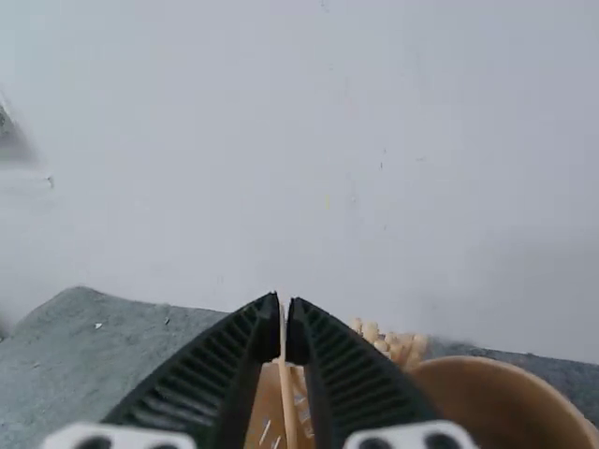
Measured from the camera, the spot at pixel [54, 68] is 36 cm away.
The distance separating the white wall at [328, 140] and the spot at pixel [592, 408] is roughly 27 cm.
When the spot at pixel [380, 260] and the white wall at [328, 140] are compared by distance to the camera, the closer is the white wall at [328, 140].
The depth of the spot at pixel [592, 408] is 30 cm.
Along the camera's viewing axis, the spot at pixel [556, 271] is 30 cm out.
